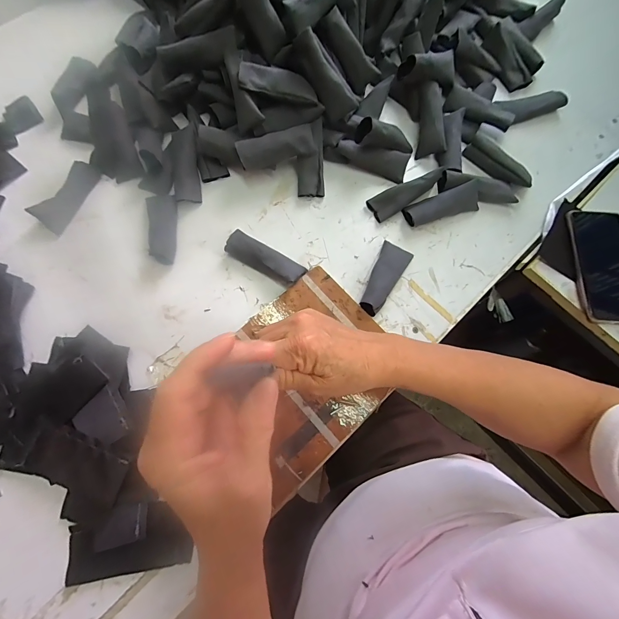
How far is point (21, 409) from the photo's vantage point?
1.184 feet

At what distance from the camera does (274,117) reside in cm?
44.8

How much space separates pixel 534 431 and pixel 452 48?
0.548 m

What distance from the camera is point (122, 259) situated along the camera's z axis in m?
0.433

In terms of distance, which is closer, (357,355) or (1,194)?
(357,355)

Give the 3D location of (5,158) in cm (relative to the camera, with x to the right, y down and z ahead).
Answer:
(-44.4, -22.0, 47.2)

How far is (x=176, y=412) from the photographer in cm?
15.5

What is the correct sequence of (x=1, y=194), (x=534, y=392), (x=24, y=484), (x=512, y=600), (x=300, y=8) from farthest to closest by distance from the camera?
(x=1, y=194) → (x=300, y=8) → (x=24, y=484) → (x=534, y=392) → (x=512, y=600)

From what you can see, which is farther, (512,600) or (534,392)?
(534,392)

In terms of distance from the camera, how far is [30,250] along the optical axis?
17.17 inches

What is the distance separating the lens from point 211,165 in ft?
1.522

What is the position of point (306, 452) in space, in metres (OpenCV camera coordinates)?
(-0.003, 0.160, 0.362)

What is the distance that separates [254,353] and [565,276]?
18.32 inches

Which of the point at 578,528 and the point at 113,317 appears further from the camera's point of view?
the point at 113,317

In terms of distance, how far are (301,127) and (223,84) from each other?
13.0cm

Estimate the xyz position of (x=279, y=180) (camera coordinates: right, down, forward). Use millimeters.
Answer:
(-44, -189, 474)

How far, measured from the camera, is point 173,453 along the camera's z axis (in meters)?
0.157

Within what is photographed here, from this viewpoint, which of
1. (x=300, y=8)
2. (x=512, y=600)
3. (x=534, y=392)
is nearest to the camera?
(x=512, y=600)

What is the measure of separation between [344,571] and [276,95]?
1.813 feet

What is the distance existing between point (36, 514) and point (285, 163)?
20.57 inches

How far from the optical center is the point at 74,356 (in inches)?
14.88

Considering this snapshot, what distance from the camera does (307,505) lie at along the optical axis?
0.478m

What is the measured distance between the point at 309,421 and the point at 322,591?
6.29 inches
